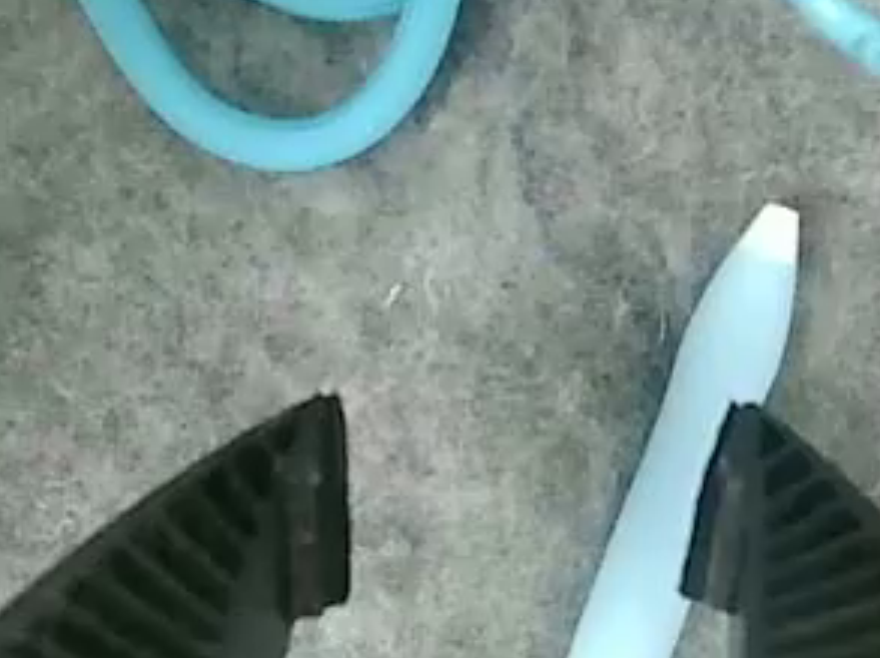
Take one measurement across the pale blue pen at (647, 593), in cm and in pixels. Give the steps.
Actual span ≈ 1.1 cm
Edges: (597, 574), (686, 609)
Span in the image = sqrt((686 - 597)^2 + (609 - 574)^2) = 96 px
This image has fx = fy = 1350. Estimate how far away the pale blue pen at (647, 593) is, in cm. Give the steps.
Depth = focal length * actual span / span in the image = 1350 * 1.1 / 96 = 15.5 cm
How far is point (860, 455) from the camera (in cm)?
16.2
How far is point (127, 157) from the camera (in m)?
0.156
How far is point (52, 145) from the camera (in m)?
0.156
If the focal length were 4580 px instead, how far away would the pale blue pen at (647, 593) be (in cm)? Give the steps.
Depth = focal length * actual span / span in the image = 4580 * 1.1 / 96 = 52.5 cm
